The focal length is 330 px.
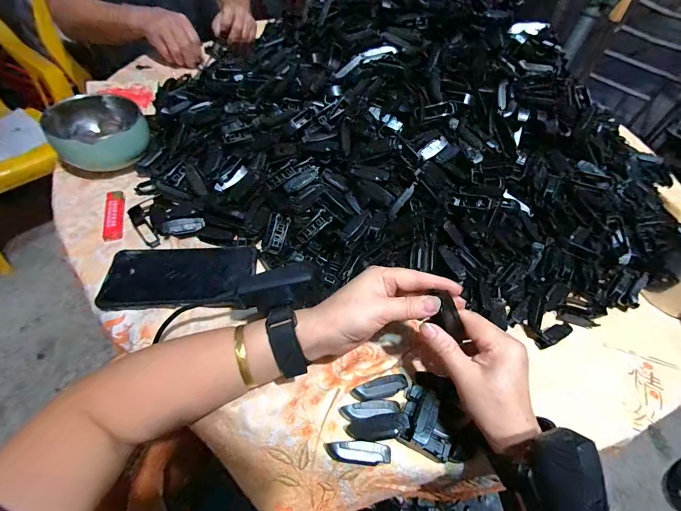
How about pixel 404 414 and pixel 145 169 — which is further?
pixel 145 169

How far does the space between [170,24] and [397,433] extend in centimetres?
80.3

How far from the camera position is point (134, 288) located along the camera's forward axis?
0.363m

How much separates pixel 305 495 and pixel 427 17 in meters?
0.587

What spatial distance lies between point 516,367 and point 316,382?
0.183m

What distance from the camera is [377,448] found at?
286 millimetres

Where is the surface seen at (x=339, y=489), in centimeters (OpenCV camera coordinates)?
(-0.1, 22.4, 31.2)

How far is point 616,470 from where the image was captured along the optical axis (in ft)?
3.411

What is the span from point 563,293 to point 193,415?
440 mm

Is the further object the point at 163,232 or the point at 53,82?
the point at 53,82

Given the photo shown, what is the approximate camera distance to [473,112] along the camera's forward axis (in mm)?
462

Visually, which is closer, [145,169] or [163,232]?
[163,232]

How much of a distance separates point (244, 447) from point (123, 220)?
31.9 cm

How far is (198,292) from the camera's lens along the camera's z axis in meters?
0.364

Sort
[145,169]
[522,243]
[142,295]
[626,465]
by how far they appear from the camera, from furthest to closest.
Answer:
[626,465] > [145,169] > [522,243] > [142,295]

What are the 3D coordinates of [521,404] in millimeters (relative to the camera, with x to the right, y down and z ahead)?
(137, 113, 248)

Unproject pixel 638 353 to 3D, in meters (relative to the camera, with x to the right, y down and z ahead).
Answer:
(0.365, 0.120, 0.399)

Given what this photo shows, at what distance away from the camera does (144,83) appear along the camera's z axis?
0.584 meters

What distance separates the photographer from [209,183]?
0.432 m

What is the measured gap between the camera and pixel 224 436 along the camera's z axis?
1.018 ft

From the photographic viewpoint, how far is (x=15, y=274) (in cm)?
125.5

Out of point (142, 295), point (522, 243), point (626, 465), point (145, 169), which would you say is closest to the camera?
point (142, 295)

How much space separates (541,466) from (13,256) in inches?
68.29
